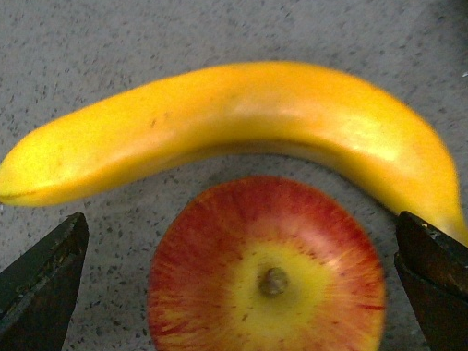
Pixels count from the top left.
gripper aim correction toward the apple @ (267, 284) = right by 0.007 m / down by 0.008 m
up/down move to align with the banana @ (230, 122) (tool frame) = up by 0.006 m
the banana @ (230, 122) approach depth from the gripper tips = 0.047 m
